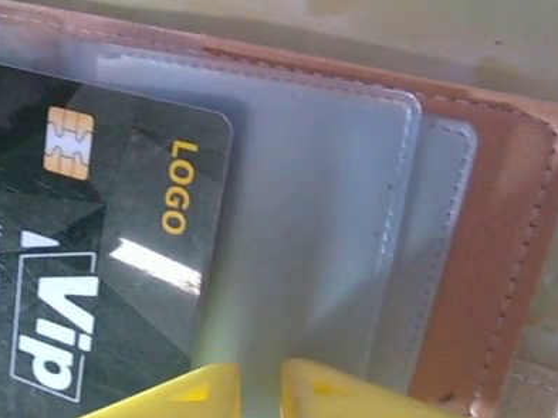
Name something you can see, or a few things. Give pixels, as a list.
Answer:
- clear pockets (338, 214)

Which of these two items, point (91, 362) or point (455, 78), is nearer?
point (455, 78)

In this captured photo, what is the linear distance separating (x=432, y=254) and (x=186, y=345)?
0.05 metres

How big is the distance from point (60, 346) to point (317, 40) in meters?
0.08

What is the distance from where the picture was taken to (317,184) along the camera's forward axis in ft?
0.30

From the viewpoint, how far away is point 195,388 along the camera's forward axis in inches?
3.25

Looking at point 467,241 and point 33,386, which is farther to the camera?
point 33,386

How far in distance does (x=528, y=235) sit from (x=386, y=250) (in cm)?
2.2

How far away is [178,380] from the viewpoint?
0.08m

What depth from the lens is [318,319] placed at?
0.325 ft

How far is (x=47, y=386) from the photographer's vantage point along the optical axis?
11.1cm

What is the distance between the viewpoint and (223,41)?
3.59 inches

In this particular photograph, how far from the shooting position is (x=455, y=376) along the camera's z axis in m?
0.10

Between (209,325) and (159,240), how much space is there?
0.02m

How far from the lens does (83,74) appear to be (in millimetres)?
94

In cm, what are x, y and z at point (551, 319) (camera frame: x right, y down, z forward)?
(4.4, 1.8, 9.2)

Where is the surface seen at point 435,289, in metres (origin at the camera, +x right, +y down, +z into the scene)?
(0.026, 0.013, 0.094)
